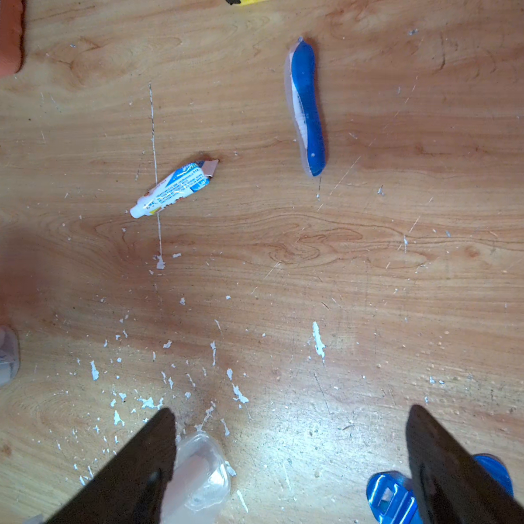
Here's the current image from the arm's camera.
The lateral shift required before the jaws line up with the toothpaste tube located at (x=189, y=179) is 9.7 cm left.
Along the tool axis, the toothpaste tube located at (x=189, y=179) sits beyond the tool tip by 20.7 cm.
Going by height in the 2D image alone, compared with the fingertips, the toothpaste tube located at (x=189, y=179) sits higher.
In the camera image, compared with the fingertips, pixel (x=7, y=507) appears lower.
